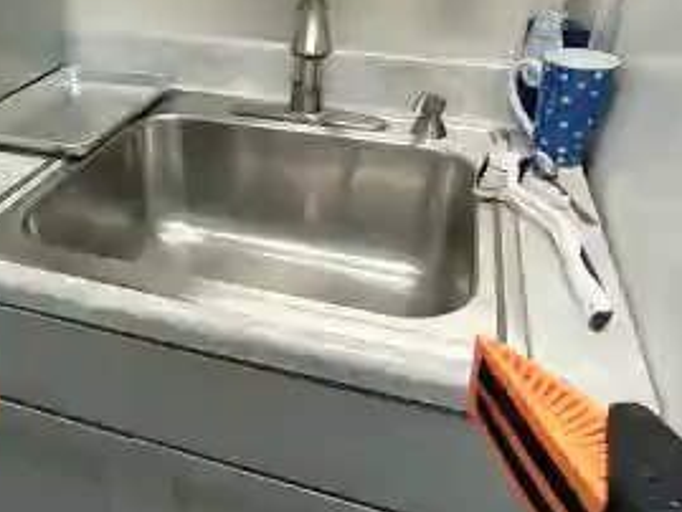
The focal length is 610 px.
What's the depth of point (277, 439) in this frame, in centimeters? 61.8
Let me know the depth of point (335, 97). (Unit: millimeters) 994
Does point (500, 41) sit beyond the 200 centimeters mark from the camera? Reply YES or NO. NO.
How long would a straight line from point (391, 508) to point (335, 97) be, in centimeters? 62.5
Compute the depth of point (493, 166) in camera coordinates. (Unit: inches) 32.5
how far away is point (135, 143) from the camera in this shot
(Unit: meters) 0.904
